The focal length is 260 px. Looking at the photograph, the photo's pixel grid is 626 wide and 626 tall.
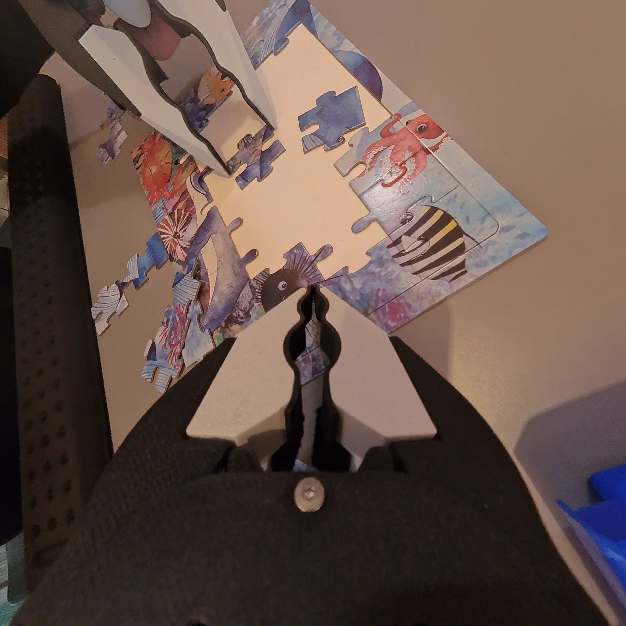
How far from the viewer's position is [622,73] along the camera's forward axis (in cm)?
12.8

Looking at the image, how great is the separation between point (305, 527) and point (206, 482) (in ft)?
0.07

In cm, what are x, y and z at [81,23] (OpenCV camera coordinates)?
(-13.3, -16.5, 15.0)

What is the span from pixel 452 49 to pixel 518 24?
0.111 feet

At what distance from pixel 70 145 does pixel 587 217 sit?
52.5 cm

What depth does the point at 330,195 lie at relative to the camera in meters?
0.18

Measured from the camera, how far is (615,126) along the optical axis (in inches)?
4.96

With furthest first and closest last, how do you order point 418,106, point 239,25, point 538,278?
point 239,25 > point 418,106 > point 538,278

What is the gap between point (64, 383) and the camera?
9.12 inches

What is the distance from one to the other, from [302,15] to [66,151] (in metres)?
0.33

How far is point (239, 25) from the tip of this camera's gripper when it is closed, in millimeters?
279

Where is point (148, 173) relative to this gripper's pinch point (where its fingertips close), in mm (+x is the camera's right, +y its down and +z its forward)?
(-167, -127, 113)

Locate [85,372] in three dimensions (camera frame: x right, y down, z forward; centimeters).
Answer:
(-20.5, 5.4, 23.7)

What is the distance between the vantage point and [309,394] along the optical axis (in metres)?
0.16

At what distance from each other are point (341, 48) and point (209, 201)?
153 millimetres

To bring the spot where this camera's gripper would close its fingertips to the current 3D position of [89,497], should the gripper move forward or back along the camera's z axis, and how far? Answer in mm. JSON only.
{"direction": "forward", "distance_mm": 52}

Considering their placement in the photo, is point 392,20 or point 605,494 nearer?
point 605,494

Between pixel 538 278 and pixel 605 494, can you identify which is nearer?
pixel 605 494

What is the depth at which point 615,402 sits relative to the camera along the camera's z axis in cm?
11.1

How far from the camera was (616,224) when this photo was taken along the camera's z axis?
0.12 metres

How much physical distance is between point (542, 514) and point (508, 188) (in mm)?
156

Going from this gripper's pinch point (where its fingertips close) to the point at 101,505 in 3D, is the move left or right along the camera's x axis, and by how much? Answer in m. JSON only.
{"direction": "left", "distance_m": 0.041}

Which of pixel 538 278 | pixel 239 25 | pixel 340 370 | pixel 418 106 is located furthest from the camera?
pixel 239 25

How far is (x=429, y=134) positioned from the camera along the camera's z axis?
0.527ft

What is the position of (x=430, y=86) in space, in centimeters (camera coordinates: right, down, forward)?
(7.4, -14.3, 16.5)

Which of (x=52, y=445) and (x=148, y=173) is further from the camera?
(x=148, y=173)

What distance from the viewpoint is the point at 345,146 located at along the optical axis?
0.18m
